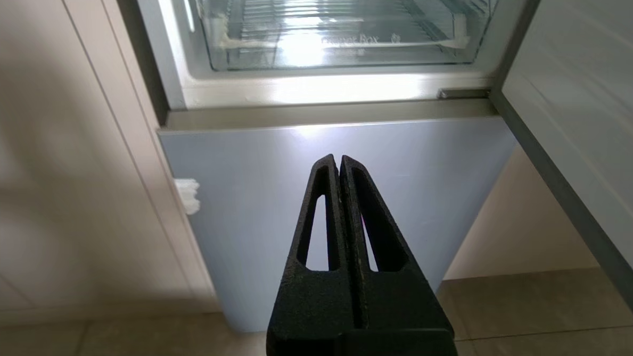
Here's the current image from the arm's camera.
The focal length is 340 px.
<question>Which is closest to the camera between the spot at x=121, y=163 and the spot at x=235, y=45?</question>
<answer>It's the spot at x=235, y=45.</answer>
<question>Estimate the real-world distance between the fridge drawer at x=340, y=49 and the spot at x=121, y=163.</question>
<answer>Around 46.9 centimetres, point to point.</answer>
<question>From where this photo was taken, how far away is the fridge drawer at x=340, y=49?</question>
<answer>The depth is 55.8 centimetres.</answer>
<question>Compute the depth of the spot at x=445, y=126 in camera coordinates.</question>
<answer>Roughly 57.6 centimetres from the viewpoint.</answer>
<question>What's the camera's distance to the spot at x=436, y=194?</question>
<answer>It's about 69.4 centimetres away.</answer>
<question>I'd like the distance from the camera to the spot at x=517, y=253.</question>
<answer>Maybe 103.6 centimetres.</answer>
